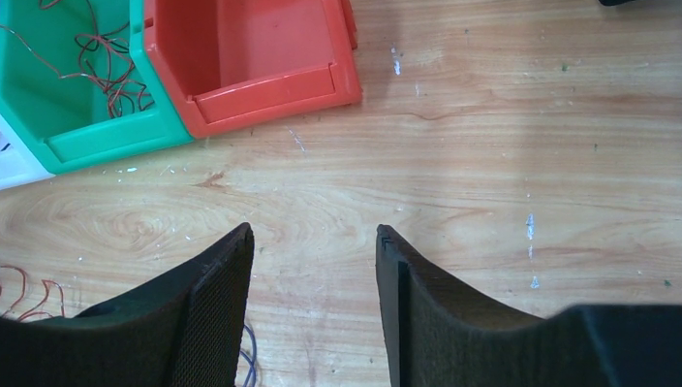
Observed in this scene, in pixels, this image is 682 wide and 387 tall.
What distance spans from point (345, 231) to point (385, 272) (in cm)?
15.5

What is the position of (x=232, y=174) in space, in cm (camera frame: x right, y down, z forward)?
(-7.9, -1.4, 30.2)

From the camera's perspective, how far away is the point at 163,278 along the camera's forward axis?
0.310 ft

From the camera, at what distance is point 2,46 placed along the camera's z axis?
0.277 meters

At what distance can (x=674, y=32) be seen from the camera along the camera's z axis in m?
0.250

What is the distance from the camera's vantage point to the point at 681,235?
0.228 metres

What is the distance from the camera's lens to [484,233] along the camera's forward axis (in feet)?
0.826

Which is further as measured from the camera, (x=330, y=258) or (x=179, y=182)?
(x=179, y=182)

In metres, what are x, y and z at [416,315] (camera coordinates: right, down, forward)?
(0.014, 0.023, 0.079)

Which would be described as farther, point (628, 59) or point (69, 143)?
point (69, 143)

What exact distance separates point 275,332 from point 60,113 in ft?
0.767

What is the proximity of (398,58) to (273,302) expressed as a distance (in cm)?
18.7

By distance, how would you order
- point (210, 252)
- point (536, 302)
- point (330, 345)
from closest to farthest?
1. point (210, 252)
2. point (536, 302)
3. point (330, 345)

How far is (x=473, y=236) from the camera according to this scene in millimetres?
253

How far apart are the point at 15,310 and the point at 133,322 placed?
35.3 cm

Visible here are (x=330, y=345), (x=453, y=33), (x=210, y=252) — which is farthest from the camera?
(x=453, y=33)

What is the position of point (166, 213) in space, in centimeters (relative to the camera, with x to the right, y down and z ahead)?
(-13.1, 1.5, 30.9)

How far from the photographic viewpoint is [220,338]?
0.332ft

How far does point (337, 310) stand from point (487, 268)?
0.094m

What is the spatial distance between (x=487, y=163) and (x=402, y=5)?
13.2 cm

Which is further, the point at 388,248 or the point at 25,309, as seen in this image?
the point at 25,309

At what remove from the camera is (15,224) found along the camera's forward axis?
0.343 metres

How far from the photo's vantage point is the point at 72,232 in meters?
0.326
